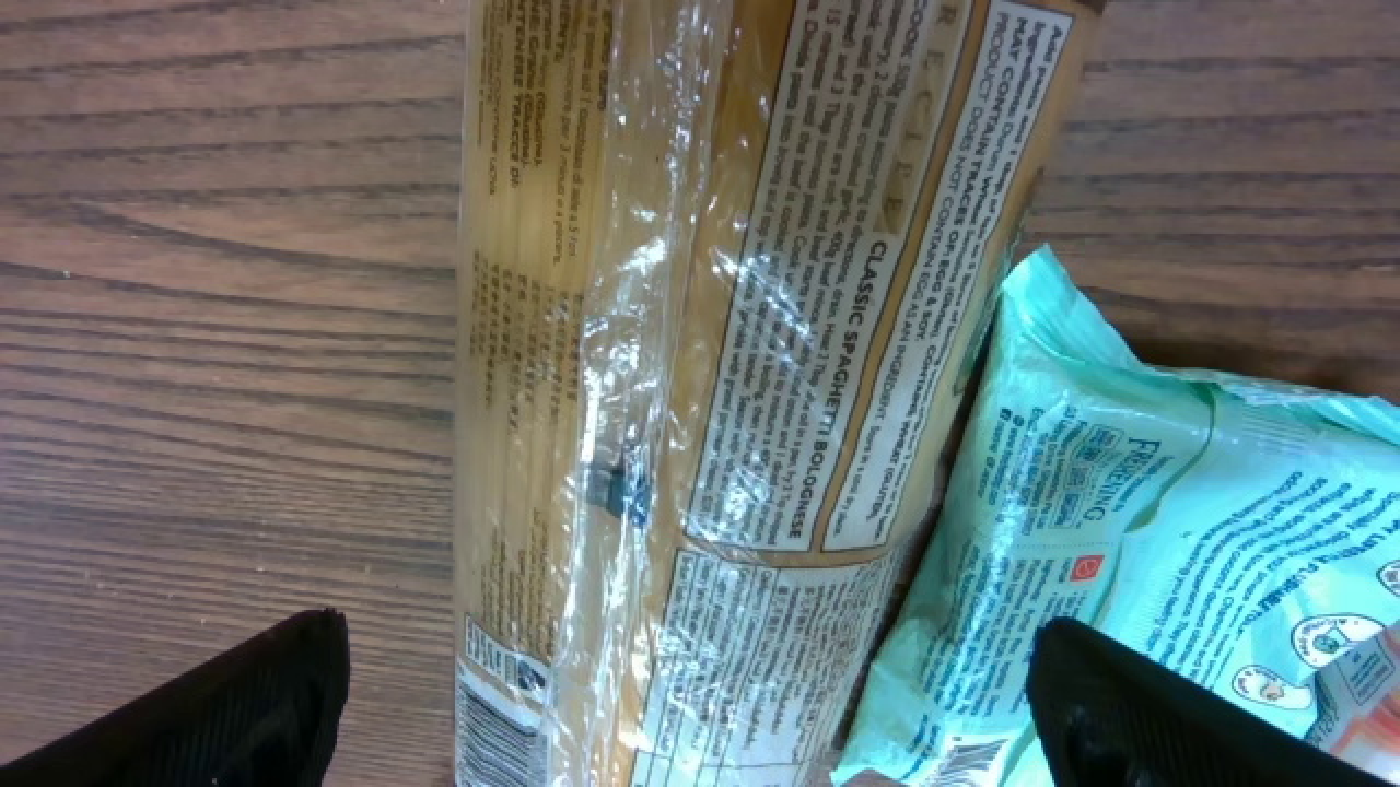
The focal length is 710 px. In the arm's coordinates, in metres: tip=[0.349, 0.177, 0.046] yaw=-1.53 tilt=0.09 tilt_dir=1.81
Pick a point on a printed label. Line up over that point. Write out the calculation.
Printed label: pixel (771, 626)
Spot straight below the gripper: (701, 580)
Gap right in the image ~ 0.012 m
Gap up in the image ~ -0.008 m
Image right, in the arm's axes = (cos(yaw), sin(yaw)) = (cos(-1.53), sin(-1.53)) = (0.041, -0.999)
Image up, in the arm's axes = (-sin(yaw), cos(yaw)) = (0.999, 0.041)
Move = gap right * image right + gap up * image up = 0.012 * (0.041, -0.999) + (-0.008) * (0.999, 0.041) = (-0.008, -0.012) m
New position = tip + move = (0.349, 0.177) + (-0.008, -0.012) = (0.341, 0.165) m
Length of the move = sqrt((-0.008)**2 + (-0.012)**2) = 0.014 m
Lined up to begin with (within 0.02 m)? 0.014 < 0.02, so yes
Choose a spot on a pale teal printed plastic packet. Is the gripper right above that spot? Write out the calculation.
Pale teal printed plastic packet: pixel (1173, 503)
Spot straight below the gripper: (701, 580)
Gap right in the image ~ 0.072 m
Gap up in the image ~ 0.011 m
Image right, in the arm's axes = (cos(yaw), sin(yaw)) = (cos(-1.53), sin(-1.53)) = (0.041, -0.999)
Image up, in the arm's axes = (-sin(yaw), cos(yaw)) = (0.999, 0.041)
Move = gap right * image right + gap up * image up = 0.072 * (0.041, -0.999) + 0.011 * (0.999, 0.041) = (0.014, -0.071) m
New position = tip + move = (0.349, 0.177) + (0.014, -0.071) = (0.363, 0.106) m
Length of the move = sqrt(0.014**2 + (-0.071)**2) = 0.072 m
Lined up (within 0.02 m)? 0.072 >= 0.02, so no
